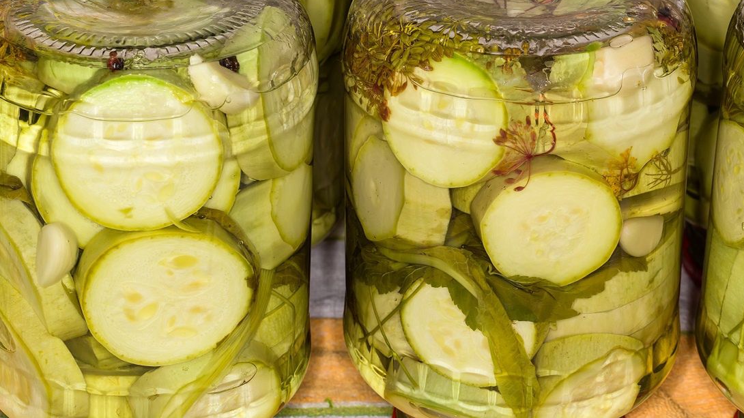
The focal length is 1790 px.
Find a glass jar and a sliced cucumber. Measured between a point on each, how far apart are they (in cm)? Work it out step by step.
Glass jar: pixel (517, 176), depth: about 50.5 cm
Sliced cucumber: pixel (164, 292), depth: about 50.9 cm
Offset in the image plane: about 10.5 cm
Depth offset = 50.9 - 50.5 = 0.4 cm
Total distance = sqrt(offset in the image plane^2 + depth offset^2) = sqrt(10.5^2 + 0.4^2) = 10.5 cm
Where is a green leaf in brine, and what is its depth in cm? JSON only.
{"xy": [484, 318], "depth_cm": 52.6}
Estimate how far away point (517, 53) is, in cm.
49.8
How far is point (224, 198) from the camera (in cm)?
50.6
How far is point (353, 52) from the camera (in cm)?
53.5
